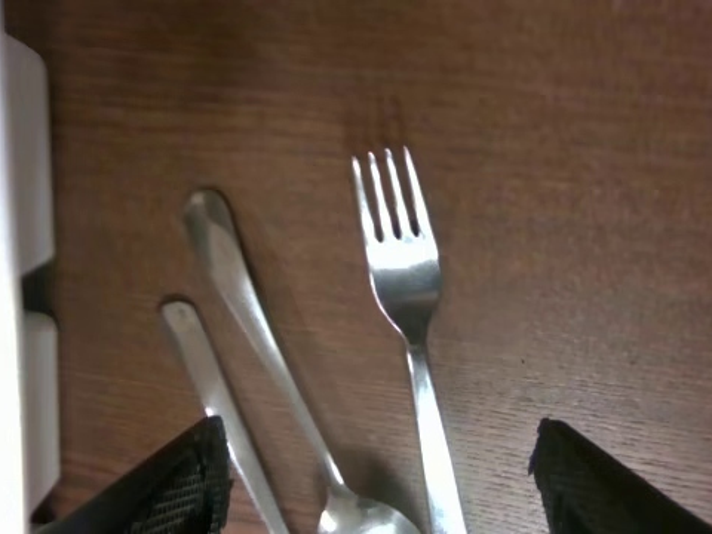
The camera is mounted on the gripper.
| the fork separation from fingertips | 9.5 cm |
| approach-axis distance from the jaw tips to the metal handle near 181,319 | 9.7 cm |
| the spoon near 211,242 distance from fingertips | 12.3 cm |
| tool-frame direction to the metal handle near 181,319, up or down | Down |
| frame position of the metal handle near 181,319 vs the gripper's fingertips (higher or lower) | Higher |
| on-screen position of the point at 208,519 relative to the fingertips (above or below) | Below |
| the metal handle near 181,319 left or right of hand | Left |
